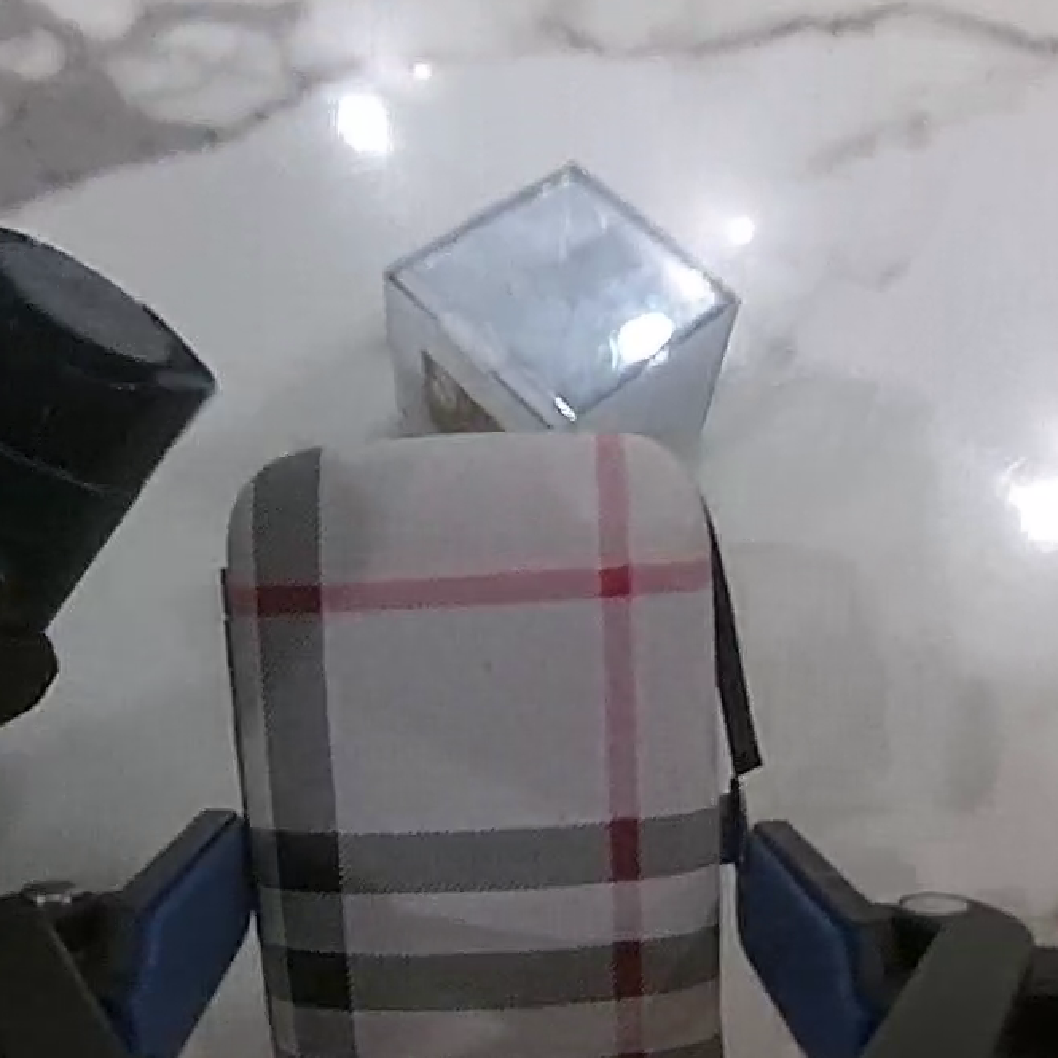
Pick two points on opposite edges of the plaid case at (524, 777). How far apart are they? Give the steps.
Actual size ≈ 5.0 cm
Edges: (244, 797), (726, 764)
Size in the image = √((726 - 244)² + (797 - 764)²) = 483 px
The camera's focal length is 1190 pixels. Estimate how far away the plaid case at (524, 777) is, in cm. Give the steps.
Depth = focal length · actual size / size in the image = 1190 · 5.0 / 483 = 12.3 cm
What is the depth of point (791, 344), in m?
0.240
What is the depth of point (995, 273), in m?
0.249
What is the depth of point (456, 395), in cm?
20.3
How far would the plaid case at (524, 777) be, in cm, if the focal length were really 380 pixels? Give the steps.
Depth = focal length · actual size / size in the image = 380 · 5.0 / 483 = 3.9 cm
